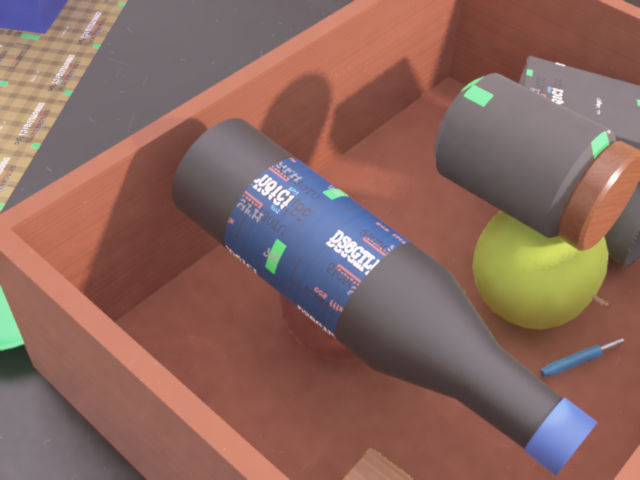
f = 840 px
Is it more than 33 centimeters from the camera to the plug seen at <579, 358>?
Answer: Yep.
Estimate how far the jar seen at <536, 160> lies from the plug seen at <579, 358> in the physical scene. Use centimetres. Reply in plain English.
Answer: They're about 14 centimeters apart.
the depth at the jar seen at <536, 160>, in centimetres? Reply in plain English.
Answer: Approximately 42 centimeters.
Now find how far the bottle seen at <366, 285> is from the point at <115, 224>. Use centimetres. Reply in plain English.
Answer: 16 centimeters
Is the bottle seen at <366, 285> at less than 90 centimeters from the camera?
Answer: Yep.
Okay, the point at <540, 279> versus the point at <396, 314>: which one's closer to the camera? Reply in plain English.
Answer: Pretty sure it's the point at <396, 314>.
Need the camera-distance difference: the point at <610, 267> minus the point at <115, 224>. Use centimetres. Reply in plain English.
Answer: Depth difference is 9 centimeters.
